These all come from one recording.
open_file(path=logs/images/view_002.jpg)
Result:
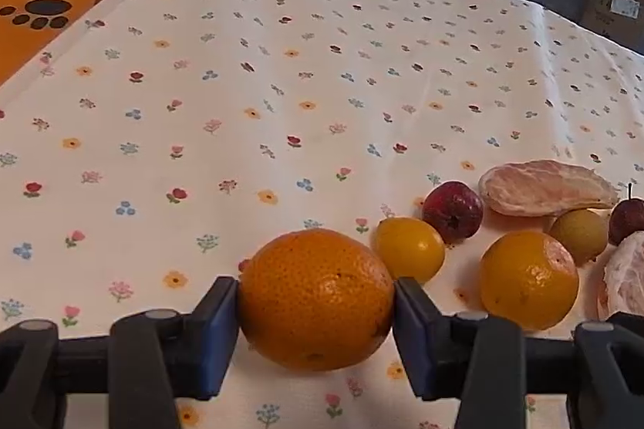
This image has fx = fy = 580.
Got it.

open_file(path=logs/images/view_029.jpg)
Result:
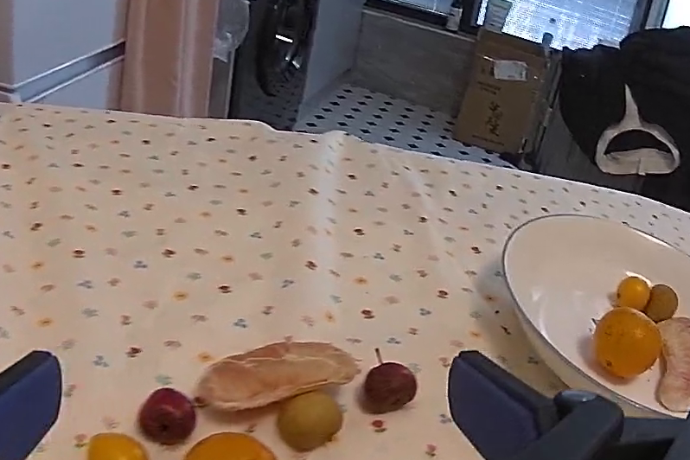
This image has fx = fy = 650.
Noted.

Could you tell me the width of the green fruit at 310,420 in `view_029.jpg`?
roughly 0.030 metres
